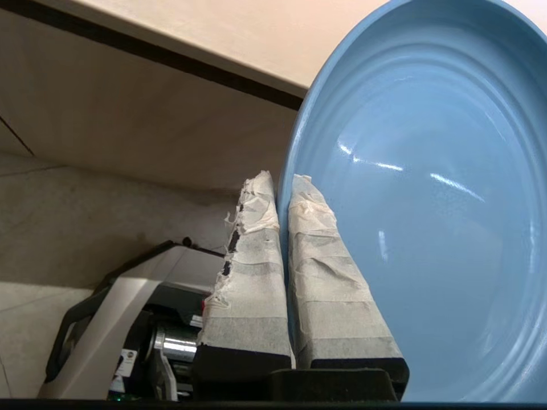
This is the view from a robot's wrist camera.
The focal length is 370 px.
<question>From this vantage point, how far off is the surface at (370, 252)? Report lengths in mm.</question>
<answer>156</answer>
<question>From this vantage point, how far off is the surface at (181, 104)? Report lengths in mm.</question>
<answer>290</answer>
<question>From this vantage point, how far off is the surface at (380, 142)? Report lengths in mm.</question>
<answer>159</answer>
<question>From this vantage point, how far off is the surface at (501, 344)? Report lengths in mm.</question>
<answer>174</answer>
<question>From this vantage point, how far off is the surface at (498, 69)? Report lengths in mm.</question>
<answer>173</answer>
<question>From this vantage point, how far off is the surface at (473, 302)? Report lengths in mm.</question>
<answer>174</answer>
